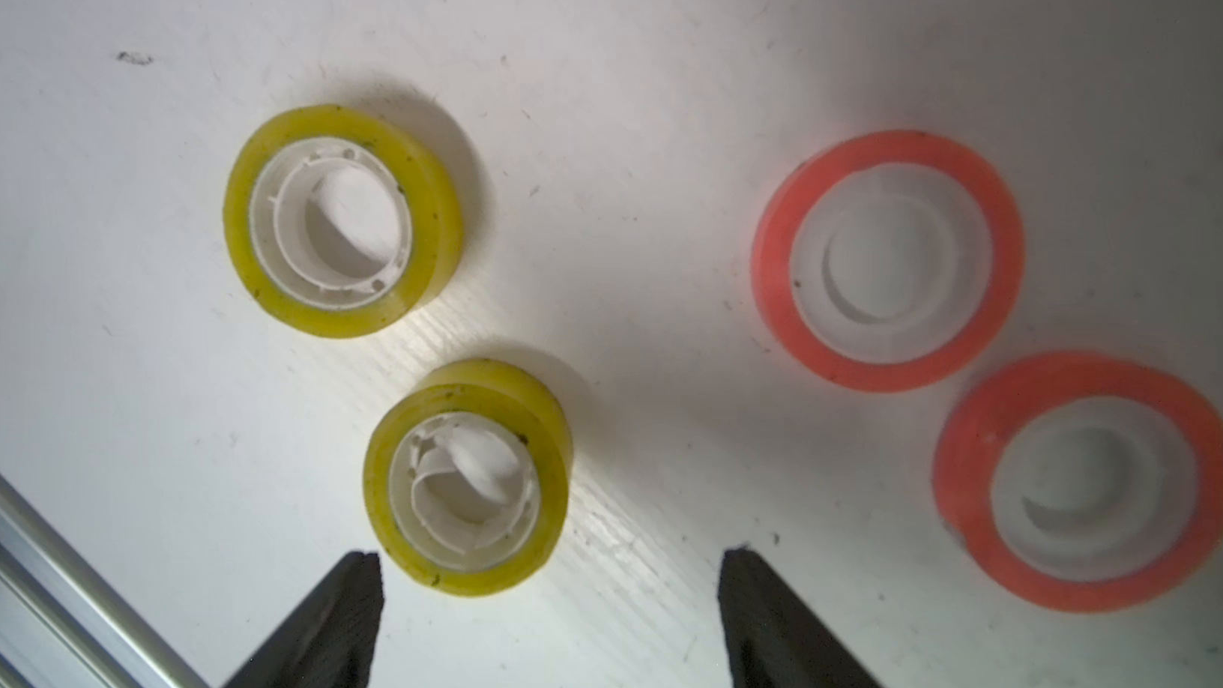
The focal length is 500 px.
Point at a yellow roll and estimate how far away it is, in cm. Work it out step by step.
Location: (476, 400)
Edges: (364, 466), (567, 486)
Apparent span = √((567 - 364)² + (486 - 466)²) = 204 px
Physical span ≈ 4.6 cm
Depth = focal length × physical span / apparent span = 500 × 4.6 / 204 = 11.3 cm
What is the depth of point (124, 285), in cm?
13.2
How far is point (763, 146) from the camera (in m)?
0.11
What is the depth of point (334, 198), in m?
0.12
